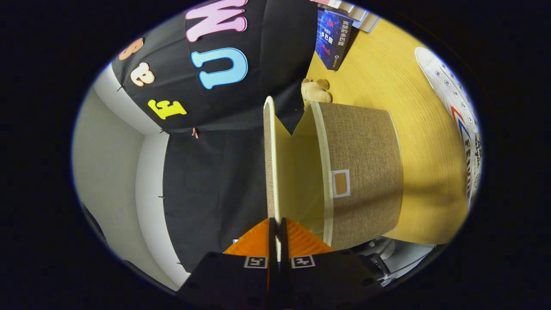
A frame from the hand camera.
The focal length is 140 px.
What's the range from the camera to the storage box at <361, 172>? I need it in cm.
17.5
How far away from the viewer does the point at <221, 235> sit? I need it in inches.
38.5
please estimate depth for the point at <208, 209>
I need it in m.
1.039
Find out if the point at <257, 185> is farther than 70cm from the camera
Yes
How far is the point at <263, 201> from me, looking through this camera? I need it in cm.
106.1
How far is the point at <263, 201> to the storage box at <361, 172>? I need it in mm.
980
